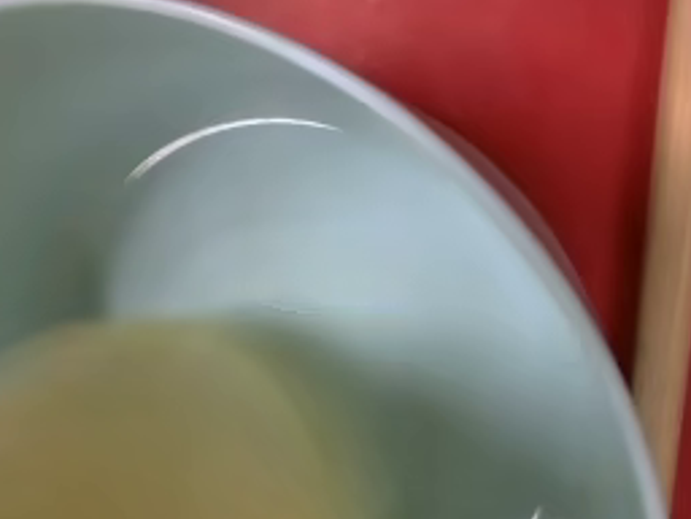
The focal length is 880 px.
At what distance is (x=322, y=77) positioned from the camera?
0.388 ft

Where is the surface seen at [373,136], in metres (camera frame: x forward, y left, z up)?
(0.122, -0.004, 0.017)

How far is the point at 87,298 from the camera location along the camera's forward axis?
0.140 metres

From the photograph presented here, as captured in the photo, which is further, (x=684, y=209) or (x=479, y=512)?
(x=479, y=512)

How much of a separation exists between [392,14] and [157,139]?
3.8 cm

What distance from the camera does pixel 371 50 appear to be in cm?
12.6

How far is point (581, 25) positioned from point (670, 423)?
55 millimetres

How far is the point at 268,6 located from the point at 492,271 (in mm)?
50

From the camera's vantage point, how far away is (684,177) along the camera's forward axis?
108mm

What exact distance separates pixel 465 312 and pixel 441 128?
0.026 m

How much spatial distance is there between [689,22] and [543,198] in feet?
0.095

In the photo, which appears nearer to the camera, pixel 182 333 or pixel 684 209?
pixel 684 209

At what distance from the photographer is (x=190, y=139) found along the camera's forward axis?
0.130 m

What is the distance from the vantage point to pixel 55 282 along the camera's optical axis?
137mm

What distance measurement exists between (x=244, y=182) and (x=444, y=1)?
3.8 cm

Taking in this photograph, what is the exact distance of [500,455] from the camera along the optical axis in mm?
126

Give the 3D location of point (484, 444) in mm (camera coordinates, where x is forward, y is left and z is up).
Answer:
(127, -21, -27)

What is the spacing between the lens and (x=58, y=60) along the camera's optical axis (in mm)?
110

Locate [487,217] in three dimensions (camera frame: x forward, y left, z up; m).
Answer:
(0.118, -0.019, 0.006)

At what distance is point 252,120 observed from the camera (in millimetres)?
127
